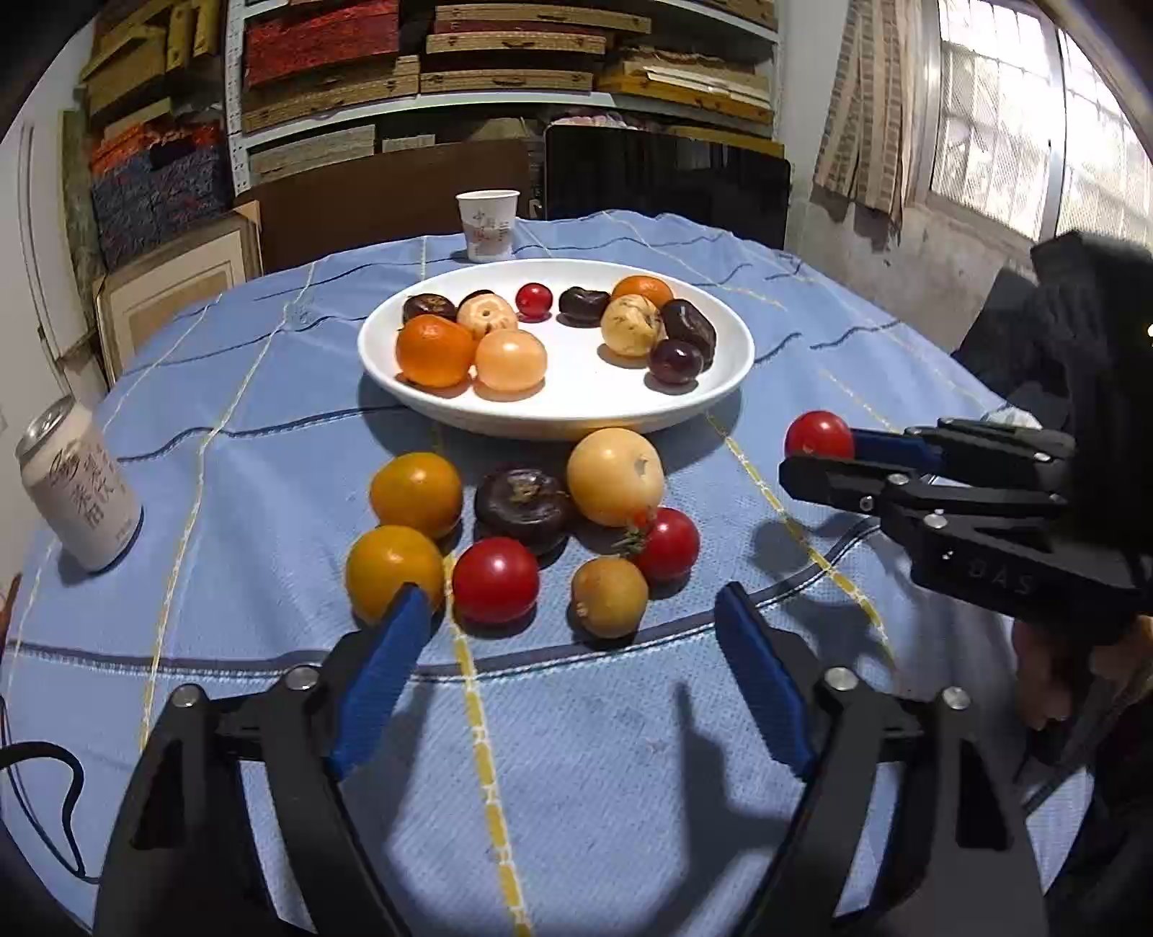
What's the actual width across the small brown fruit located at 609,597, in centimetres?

2.7 centimetres

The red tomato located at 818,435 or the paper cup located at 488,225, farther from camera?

the paper cup

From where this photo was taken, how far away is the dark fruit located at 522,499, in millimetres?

174 millimetres

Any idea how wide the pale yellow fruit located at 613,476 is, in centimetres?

4.1 centimetres

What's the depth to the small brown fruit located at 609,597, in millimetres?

142 millimetres

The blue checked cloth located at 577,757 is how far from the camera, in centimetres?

12.0 centimetres

